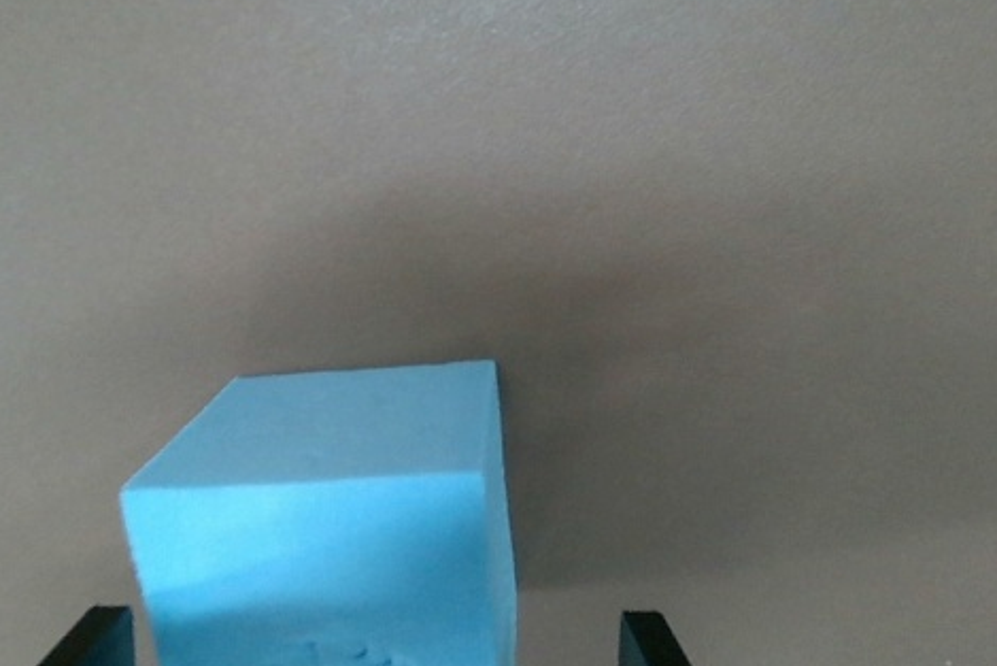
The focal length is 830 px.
The blue block has a depth from the camera of 0.132 m.
The left/right gap between the gripper fingers and the blue block measures 0.006 m to the left.
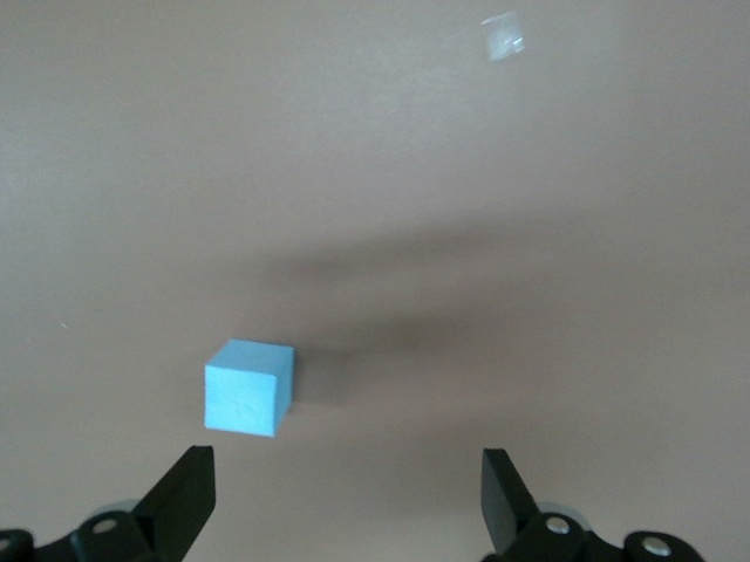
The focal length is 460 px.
The blue block has a depth from the camera of 0.385 m.
The left/right gap between the gripper fingers and the blue block measures 0.101 m to the left.
